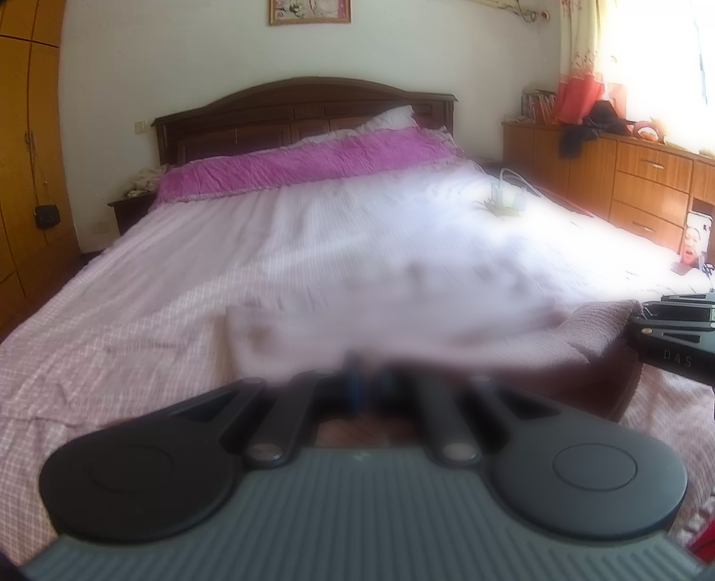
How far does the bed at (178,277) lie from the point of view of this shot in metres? 0.62 metres
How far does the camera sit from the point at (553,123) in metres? 1.92 metres
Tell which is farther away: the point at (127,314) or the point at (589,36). the point at (589,36)
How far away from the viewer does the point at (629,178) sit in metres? 1.32 metres
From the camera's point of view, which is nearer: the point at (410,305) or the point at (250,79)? the point at (410,305)
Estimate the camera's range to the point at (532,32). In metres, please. 2.06 metres
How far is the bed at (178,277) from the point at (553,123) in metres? 2.46 metres
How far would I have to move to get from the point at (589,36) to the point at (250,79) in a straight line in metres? 2.31 metres
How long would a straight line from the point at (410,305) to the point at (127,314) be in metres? 0.47 metres
